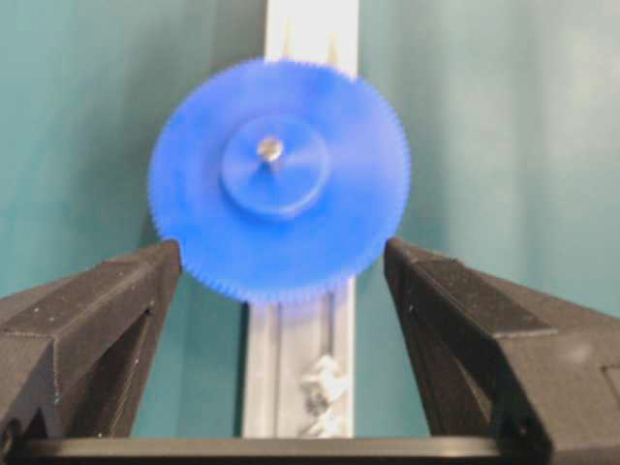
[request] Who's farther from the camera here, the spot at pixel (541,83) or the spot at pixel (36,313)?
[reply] the spot at pixel (541,83)
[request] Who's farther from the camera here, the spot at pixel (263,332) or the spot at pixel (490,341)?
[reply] the spot at pixel (263,332)
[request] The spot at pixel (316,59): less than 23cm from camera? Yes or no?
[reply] no
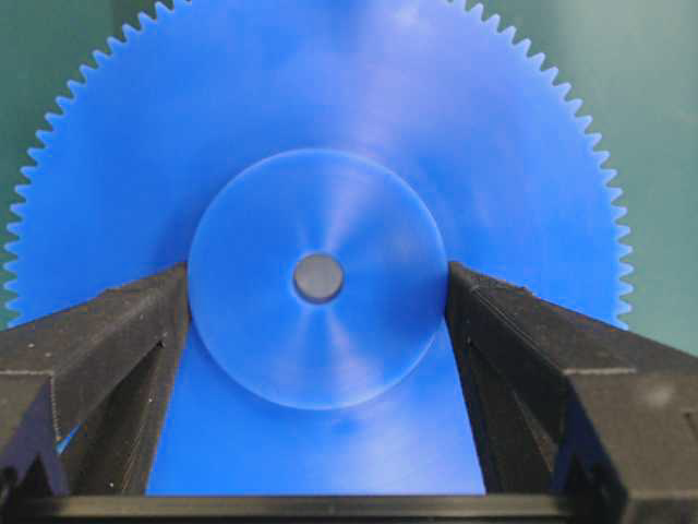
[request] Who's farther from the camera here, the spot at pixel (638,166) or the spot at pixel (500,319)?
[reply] the spot at pixel (638,166)
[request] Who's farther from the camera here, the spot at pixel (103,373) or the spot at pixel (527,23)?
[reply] the spot at pixel (527,23)
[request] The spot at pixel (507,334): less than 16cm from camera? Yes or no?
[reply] yes
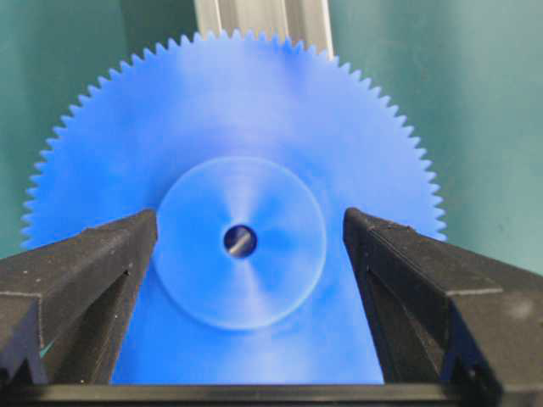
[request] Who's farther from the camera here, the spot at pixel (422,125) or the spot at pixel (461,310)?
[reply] the spot at pixel (422,125)
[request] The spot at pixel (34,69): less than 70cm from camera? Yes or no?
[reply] yes
